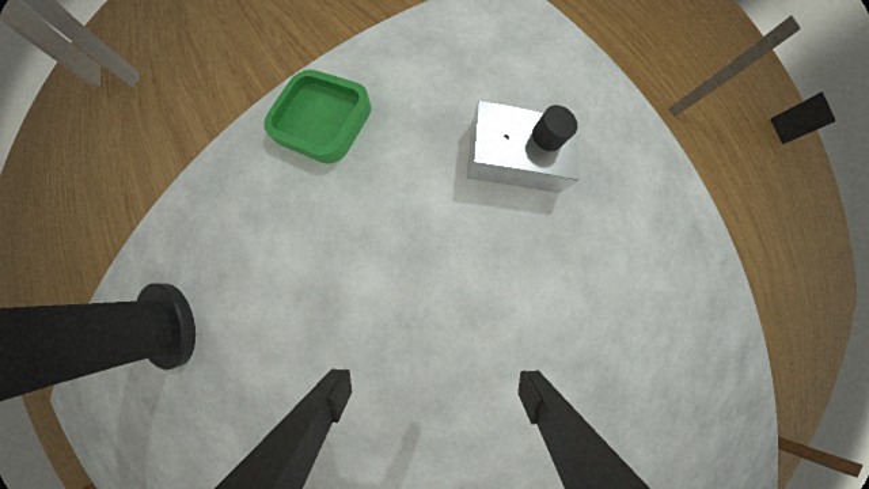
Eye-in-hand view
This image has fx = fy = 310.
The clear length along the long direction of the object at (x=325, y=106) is 7 cm.
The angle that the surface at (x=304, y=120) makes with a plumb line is 90°.
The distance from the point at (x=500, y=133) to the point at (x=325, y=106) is 16 cm.
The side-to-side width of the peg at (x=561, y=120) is 3 cm.
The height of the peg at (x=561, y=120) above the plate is 3 cm.
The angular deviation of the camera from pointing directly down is 7°.
